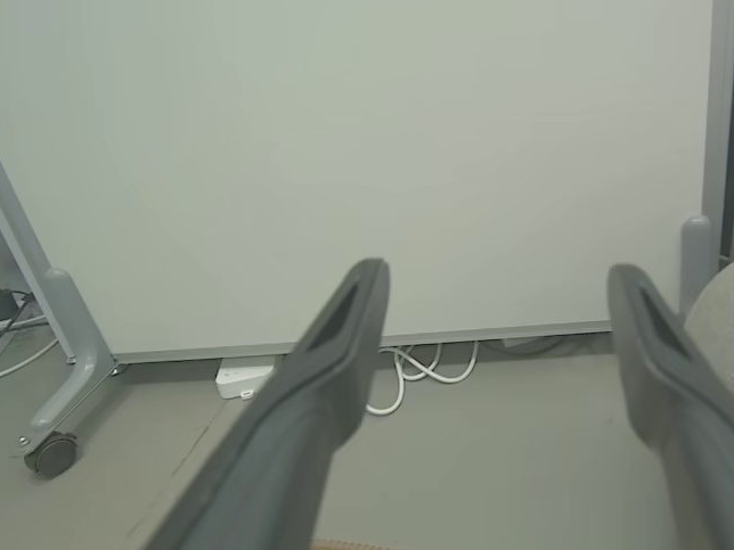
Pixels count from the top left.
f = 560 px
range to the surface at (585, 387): 31.0 inches
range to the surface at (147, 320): 38.9 inches
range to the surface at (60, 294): 38.8 inches
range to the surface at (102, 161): 33.7 inches
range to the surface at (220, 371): 40.1 inches
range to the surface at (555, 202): 28.1 inches
